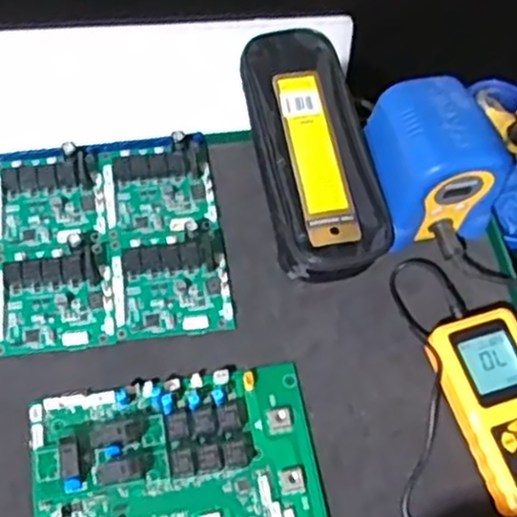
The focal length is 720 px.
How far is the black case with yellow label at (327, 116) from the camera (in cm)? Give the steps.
Endpoints: (289, 30), (343, 278)
Physical span ≈ 21.9 cm
Apparent span = √((343 - 289)² + (278 - 30)²) = 254 px
Depth = focal length × physical span / apparent span = 720 × 21.9 / 254 = 62.1 cm
